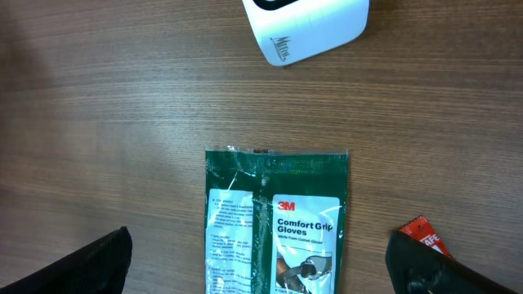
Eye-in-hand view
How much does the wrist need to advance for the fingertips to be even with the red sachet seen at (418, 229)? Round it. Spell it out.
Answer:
Ten centimetres.
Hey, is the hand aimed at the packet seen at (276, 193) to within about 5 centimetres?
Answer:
No.
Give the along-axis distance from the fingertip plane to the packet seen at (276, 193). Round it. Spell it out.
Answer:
Fourteen centimetres.
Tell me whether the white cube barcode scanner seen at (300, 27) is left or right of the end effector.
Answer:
Right.
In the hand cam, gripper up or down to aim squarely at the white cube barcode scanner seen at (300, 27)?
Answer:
Up.
